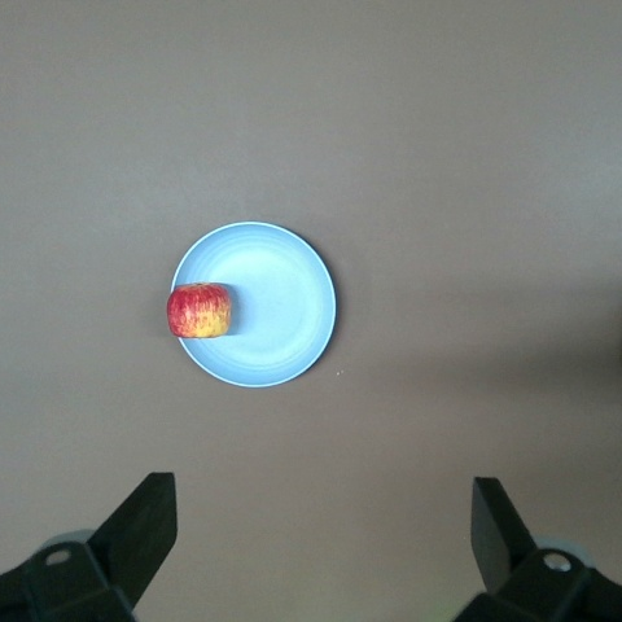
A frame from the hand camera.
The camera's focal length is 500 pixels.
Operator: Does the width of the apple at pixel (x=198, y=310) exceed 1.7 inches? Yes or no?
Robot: Yes.
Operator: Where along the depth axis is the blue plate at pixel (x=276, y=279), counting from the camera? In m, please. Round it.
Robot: 0.62
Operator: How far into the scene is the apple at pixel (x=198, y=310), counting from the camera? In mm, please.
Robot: 558
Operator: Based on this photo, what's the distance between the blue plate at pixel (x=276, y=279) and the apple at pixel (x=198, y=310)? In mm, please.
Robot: 104
